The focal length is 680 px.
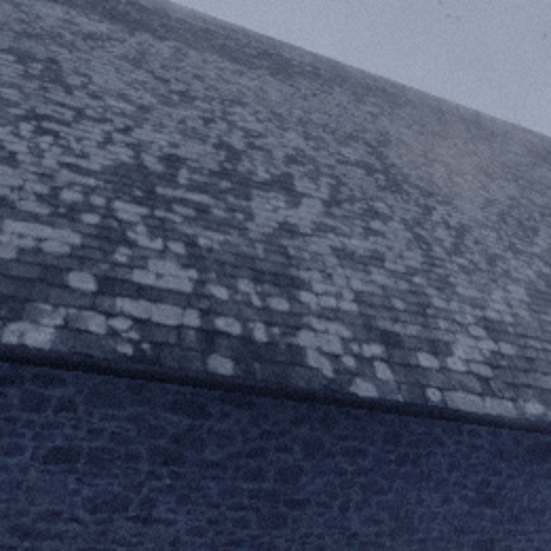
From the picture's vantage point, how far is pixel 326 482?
9.01m

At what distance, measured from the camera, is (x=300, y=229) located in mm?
10656

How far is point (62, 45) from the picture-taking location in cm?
1147

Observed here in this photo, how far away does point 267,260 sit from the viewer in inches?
386

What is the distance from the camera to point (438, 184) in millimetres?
13700

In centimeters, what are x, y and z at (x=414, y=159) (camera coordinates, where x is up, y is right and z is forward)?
(245, 290, 1406)

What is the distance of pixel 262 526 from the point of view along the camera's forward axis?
8.72 m

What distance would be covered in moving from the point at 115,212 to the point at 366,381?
4.08 metres

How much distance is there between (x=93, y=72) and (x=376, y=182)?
5456mm

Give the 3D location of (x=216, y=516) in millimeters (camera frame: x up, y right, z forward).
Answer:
(-2945, -736, 8449)

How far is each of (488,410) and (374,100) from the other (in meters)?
8.15

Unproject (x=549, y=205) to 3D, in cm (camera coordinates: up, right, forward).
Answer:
(160, 617, 1526)

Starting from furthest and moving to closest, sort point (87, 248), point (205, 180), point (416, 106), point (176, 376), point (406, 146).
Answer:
1. point (416, 106)
2. point (406, 146)
3. point (205, 180)
4. point (87, 248)
5. point (176, 376)

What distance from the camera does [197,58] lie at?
13.2 m

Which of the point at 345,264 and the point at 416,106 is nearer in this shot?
the point at 345,264

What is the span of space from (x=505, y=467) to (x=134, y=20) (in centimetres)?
1050

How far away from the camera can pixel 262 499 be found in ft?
28.5

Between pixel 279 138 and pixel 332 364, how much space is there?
16.5 feet

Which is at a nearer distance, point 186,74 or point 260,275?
point 260,275

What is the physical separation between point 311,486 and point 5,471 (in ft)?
12.4

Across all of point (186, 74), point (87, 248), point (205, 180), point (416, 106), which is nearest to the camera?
point (87, 248)

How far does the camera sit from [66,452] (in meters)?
7.64

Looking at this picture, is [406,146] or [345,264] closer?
[345,264]
